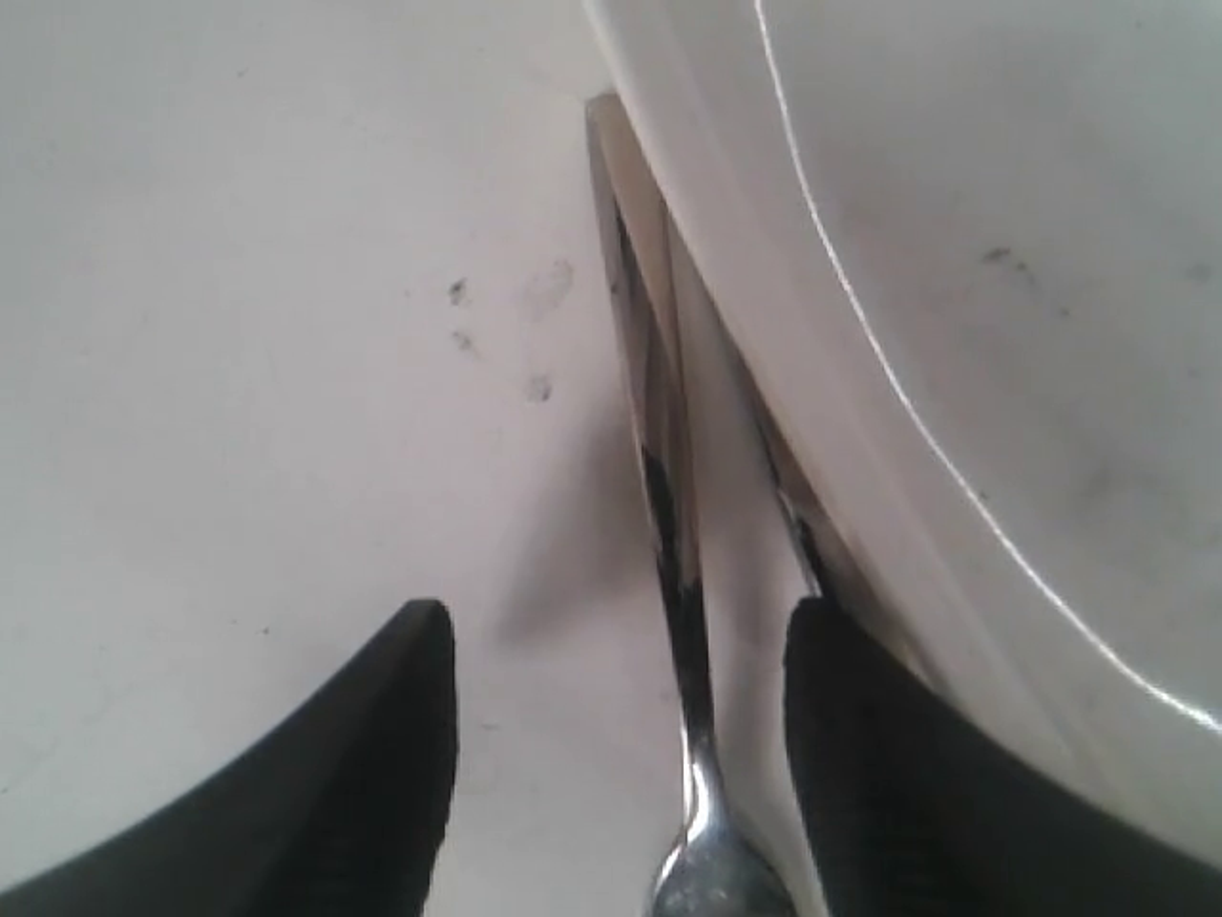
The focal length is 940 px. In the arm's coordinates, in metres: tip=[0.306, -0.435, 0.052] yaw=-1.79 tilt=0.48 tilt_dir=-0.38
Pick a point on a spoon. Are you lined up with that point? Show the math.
Spoon: at (715, 874)
Where the gripper would land: (610, 650)
Gap right in the picture: about 0.015 m
Gap up in the picture: about -0.030 m
Picture right, in the arm's axes = (cos(yaw), sin(yaw)) = (cos(-1.79), sin(-1.79)) = (-0.217, -0.976)
Picture up, in the arm's axes = (-sin(yaw), cos(yaw)) = (0.976, -0.217)
Move = gap right * picture right + gap up * picture up = 0.015 * (-0.217, -0.976) + (-0.030) * (0.976, -0.217) = (-0.033, -0.008) m
Goal = tip + move = (0.306, -0.435) + (-0.033, -0.008) = (0.273, -0.443) m
Length of the move = sqrt((-0.033)^2 + (-0.008)^2) = 0.034 m
Lined up (within 0.02 m)? 0.034 >= 0.02, so no
